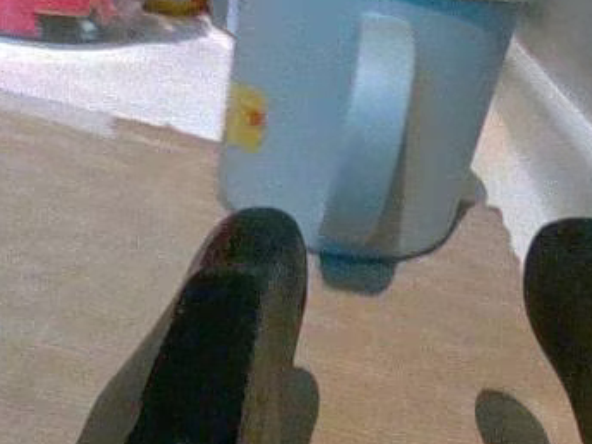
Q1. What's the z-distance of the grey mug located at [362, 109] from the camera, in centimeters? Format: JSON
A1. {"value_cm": 14.2}

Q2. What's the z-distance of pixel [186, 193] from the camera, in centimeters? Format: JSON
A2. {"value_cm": 21.6}

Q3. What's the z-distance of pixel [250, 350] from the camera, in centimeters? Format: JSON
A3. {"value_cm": 7.0}

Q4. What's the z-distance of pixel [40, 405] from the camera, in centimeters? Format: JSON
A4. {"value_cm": 13.0}

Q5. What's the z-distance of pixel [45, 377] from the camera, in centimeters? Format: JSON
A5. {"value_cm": 13.6}

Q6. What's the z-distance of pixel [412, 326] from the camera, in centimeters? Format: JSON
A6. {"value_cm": 17.1}

